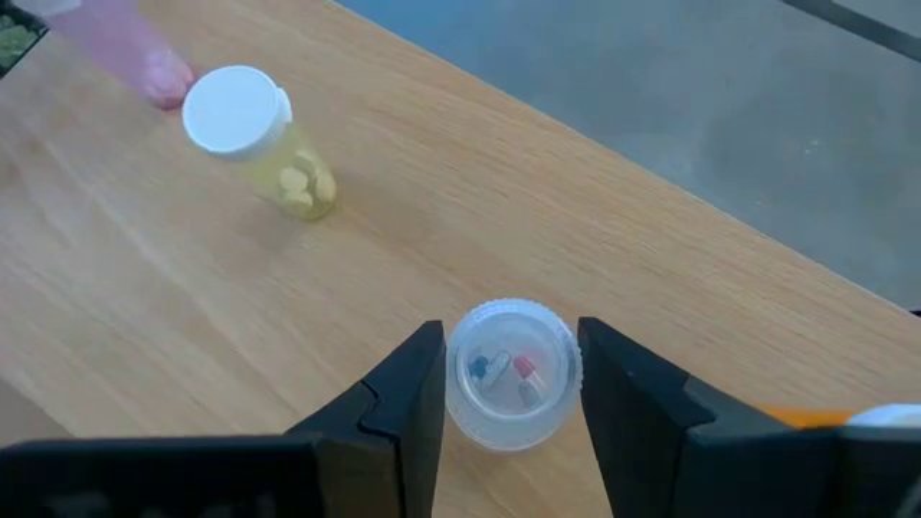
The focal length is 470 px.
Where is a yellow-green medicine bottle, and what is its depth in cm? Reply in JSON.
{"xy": [238, 121], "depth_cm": 12.3}
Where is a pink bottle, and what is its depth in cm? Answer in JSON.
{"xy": [107, 28], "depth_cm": 15.3}
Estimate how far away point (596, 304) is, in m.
0.172
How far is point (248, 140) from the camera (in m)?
0.121
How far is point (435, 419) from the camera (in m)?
0.088
